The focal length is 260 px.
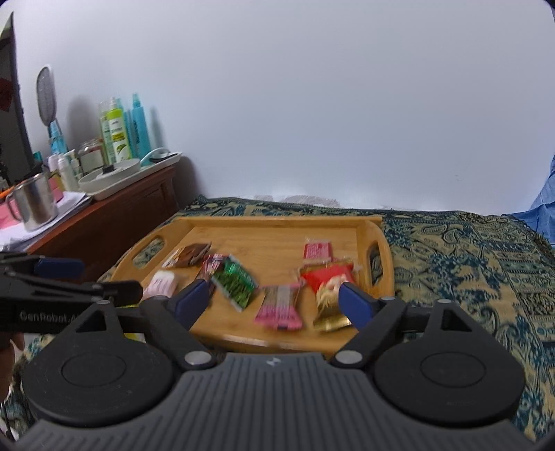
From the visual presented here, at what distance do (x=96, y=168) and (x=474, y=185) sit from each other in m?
1.00

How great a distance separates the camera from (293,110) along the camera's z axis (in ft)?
1.74

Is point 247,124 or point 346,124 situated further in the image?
point 247,124

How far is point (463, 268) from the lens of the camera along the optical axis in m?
0.28

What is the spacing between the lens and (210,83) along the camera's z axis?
559 mm

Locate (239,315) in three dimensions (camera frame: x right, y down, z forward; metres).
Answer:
(-0.038, 0.101, 0.263)

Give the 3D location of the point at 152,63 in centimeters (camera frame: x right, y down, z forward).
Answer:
(-34.7, -44.7, 57.3)

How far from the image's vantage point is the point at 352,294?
115 mm

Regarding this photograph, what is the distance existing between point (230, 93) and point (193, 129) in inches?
5.73

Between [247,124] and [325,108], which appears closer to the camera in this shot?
[325,108]

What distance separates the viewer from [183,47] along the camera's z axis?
52.8 cm

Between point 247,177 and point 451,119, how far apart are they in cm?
50.3

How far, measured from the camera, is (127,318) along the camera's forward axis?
73mm

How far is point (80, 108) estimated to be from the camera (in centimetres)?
73.3

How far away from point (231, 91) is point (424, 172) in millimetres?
478

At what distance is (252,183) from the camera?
0.65 m

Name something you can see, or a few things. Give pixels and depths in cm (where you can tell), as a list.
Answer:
- paisley cloth (468,264): 27.8 cm
- steel cup (35,205)
- pink packet (279,305): 24.1 cm

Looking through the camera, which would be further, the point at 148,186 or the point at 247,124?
the point at 247,124
